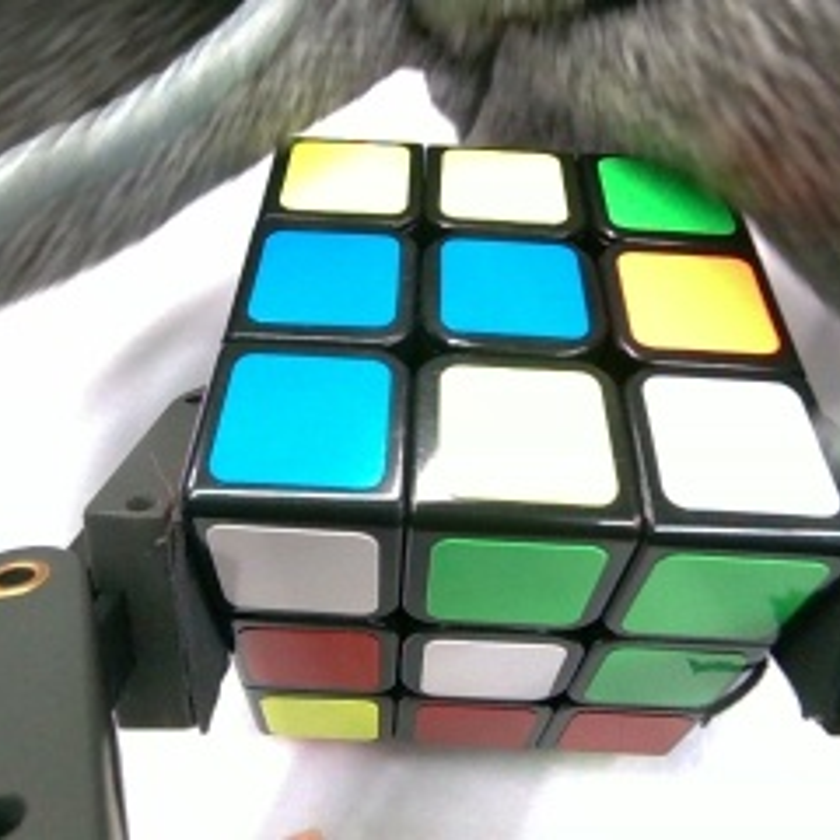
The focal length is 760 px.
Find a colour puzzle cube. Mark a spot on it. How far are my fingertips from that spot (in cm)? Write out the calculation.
Where the fingertips would meet: at (470, 433), depth ≈ 11.2 cm
Colour puzzle cube: at (523, 523), depth ≈ 6.7 cm
Ahead = object depth - fingertip depth = 6.7 - 11.2 = -4.5 cm
Right of the fingertips ≈ 0.1 cm
Down from the fingertips ≈ 0.7 cm
Total distance = sqrt(ahead^2 + right^2 + down^2) = sqrt((-4.5)^2 + 0.1^2 + 0.7^2) = 4.6 cm
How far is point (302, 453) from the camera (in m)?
0.07
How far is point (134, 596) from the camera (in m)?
0.07
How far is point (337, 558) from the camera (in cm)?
7.1
